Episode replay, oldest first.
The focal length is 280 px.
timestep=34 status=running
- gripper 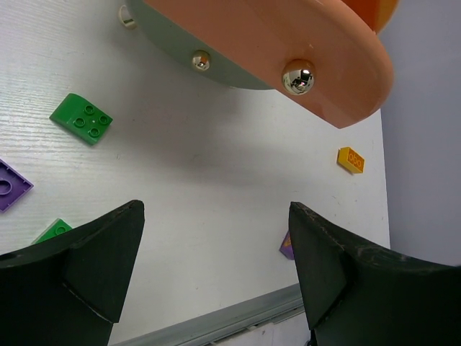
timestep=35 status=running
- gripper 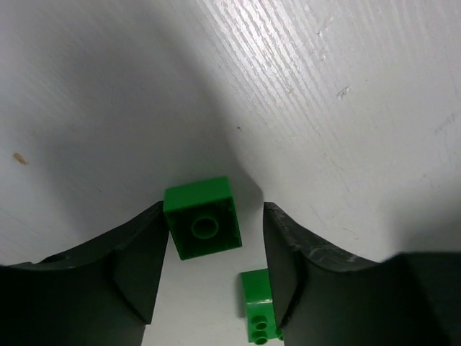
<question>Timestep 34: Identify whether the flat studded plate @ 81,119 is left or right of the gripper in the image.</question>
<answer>left</answer>
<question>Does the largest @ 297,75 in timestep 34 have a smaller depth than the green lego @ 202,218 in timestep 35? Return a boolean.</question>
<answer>False</answer>
